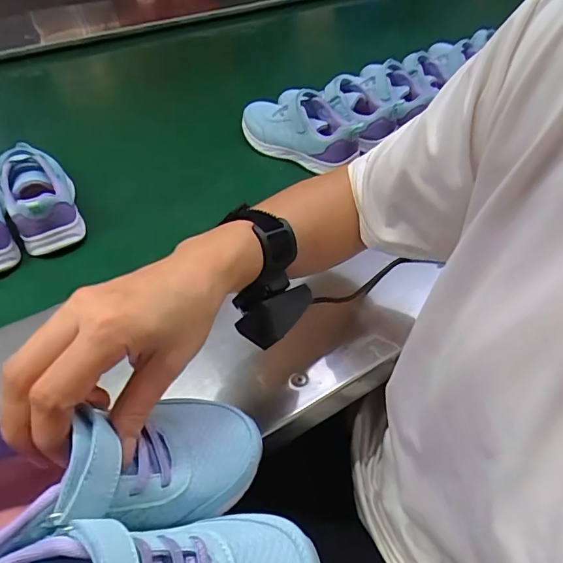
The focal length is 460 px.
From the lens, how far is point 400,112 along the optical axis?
0.693m

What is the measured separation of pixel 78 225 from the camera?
569 mm

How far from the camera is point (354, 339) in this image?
0.445 metres

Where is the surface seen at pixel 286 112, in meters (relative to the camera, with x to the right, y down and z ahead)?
(0.007, -0.251, 0.681)

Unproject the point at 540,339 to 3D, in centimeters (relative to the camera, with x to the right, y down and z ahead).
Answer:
(12.7, 2.9, 22.4)

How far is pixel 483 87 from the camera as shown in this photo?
26.5 centimetres

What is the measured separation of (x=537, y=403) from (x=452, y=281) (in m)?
0.099

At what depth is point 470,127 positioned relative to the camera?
276 mm

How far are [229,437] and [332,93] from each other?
0.570 meters

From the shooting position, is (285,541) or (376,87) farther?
(376,87)

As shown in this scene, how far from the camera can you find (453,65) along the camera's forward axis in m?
0.814

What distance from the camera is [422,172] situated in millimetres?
318

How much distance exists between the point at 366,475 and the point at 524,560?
0.237 m

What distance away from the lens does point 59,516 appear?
0.651 ft

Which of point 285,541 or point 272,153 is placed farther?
point 272,153

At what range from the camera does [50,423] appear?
20.5 centimetres

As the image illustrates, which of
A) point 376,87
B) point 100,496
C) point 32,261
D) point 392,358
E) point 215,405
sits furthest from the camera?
point 376,87

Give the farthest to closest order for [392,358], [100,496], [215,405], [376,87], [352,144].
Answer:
[376,87] > [352,144] > [392,358] > [215,405] > [100,496]

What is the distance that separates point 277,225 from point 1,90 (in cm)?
100.2

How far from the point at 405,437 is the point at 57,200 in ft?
1.493

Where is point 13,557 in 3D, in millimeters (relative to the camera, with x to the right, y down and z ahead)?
(-116, 119, 198)

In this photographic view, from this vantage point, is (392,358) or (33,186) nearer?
(392,358)

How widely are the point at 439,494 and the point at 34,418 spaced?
25.6cm
